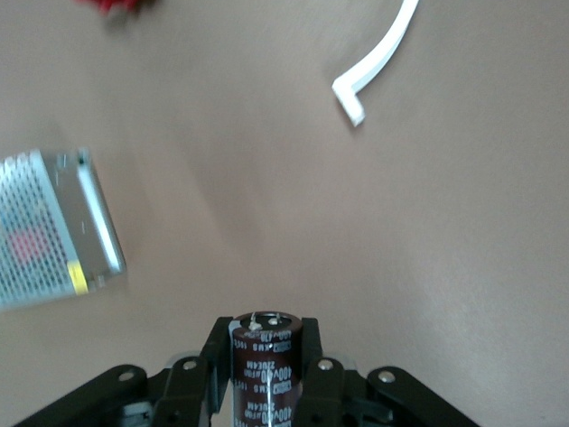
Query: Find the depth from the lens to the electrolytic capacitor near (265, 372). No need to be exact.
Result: About 13 centimetres
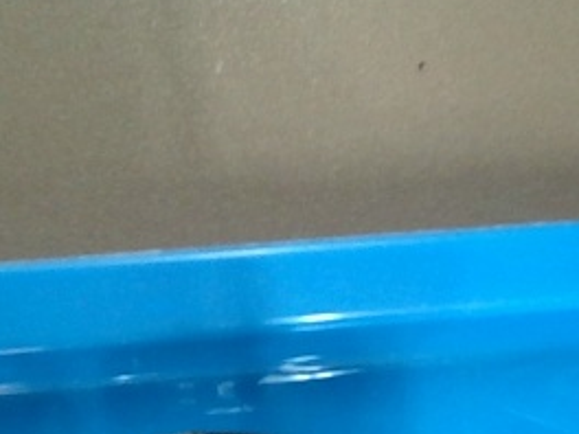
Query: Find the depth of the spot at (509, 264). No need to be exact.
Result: About 14 centimetres
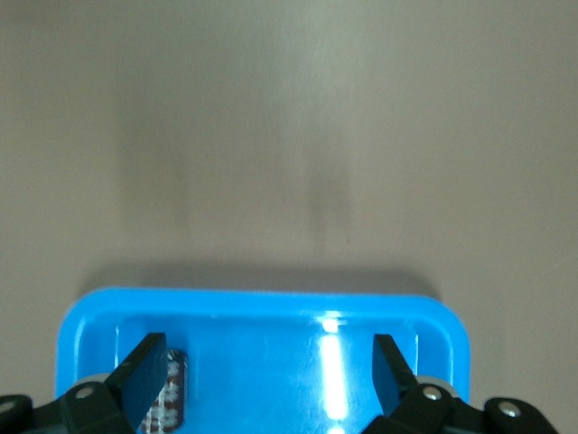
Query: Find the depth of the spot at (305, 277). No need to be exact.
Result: About 25 centimetres
